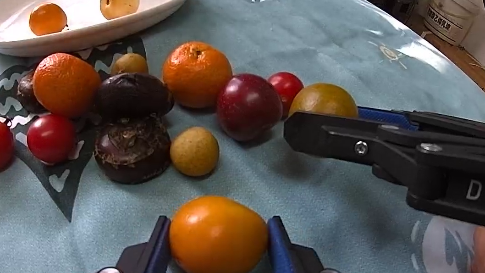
Operator: Starting at the small orange fruit at <48, 18> in the picture, which horizontal direction leads away from the dark red plum, right or left?
A. left
B. right
Robot: A.
Operator: Imagine looking back at the camera from the far side of the scene. Would the smooth orange fruit at <218, 245> be on your left or right compared to the small orange fruit at <48, 18>?
A. right
B. left
Robot: B.
Operator: If a grayscale depth render shows close things white and distant things black, which would be whiter, the dark red plum or the smooth orange fruit at <218, 245>?
A. the dark red plum
B. the smooth orange fruit
Robot: B.
Operator: Dragging both straight at the camera, does the dark red plum reach it after the smooth orange fruit at <218, 245>?
A. no
B. yes
Robot: B.
